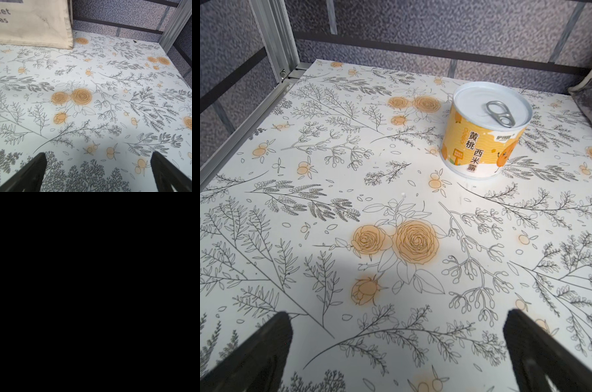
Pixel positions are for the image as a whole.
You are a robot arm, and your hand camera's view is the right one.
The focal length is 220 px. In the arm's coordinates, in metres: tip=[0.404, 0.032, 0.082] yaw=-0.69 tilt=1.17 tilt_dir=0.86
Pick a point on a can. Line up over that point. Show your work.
Can: at (484, 133)
Where the gripper would land: (391, 344)
Offset right in the image: about 0.080 m
Offset up in the image: about 0.142 m
Image right, in the arm's axes = (cos(yaw), sin(yaw)) = (cos(-0.69), sin(-0.69)) = (0.771, -0.637)
Image up, in the arm's axes = (-sin(yaw), cos(yaw)) = (0.637, 0.771)
Move = offset right * image right + offset up * image up = 0.080 * (0.771, -0.637) + 0.142 * (0.637, 0.771) = (0.152, 0.059) m
Goal = tip + move = (0.404, 0.032) + (0.152, 0.059) = (0.556, 0.091) m
Length of the move = sqrt(0.152^2 + 0.059^2) = 0.163 m
Lined up before the move (within 0.02 m)? 0.163 >= 0.02, so no
